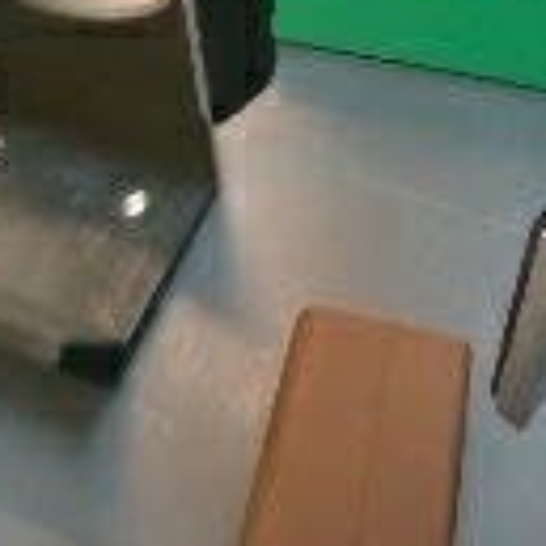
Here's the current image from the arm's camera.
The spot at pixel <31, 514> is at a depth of 224 mm.
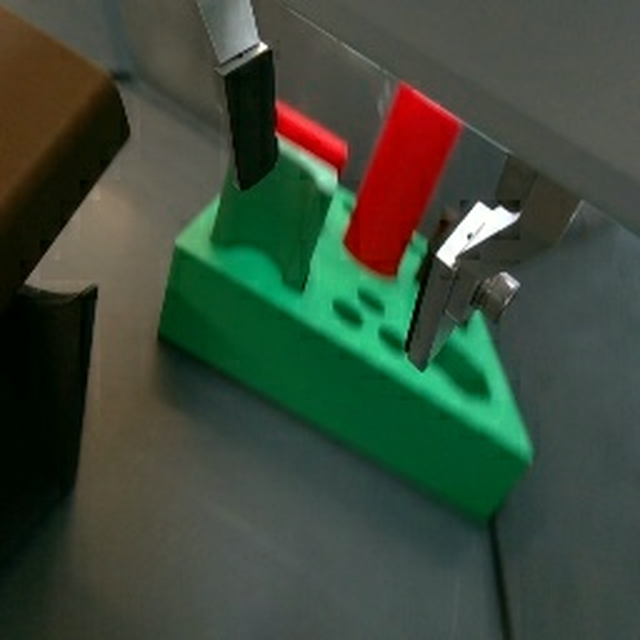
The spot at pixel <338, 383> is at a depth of 231 mm.
